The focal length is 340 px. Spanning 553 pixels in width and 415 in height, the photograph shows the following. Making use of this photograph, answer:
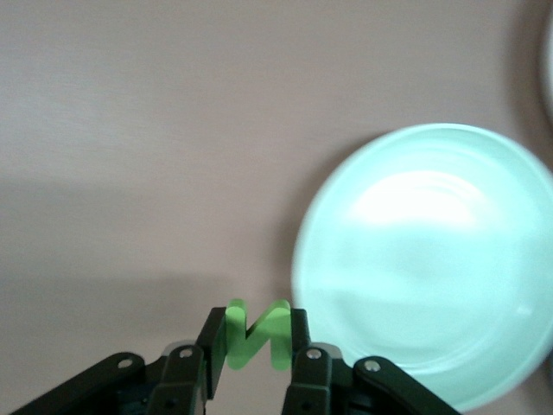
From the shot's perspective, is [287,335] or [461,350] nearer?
[287,335]

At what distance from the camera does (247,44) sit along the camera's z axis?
215 millimetres

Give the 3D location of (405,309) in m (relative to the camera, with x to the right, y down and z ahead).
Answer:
(0.090, 0.070, 0.238)

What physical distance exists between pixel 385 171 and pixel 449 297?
0.350 feet

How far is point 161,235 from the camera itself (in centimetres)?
21.9

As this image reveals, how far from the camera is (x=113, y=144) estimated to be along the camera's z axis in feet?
0.692

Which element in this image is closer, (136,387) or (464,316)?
(136,387)

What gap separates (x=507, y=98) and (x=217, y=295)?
0.248m

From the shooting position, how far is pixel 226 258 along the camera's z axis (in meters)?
0.225

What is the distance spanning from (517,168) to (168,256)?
24.3 centimetres

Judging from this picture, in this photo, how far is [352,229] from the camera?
8.85 inches

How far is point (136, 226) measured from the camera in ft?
0.712

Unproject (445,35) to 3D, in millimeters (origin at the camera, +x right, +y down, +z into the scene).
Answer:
(115, -121, 229)

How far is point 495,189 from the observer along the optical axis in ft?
0.772

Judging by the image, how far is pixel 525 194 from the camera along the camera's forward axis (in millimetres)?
234

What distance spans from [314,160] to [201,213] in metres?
0.083

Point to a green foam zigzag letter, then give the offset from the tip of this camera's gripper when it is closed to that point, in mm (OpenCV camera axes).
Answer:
(256, 340), offset (0, -6, -19)
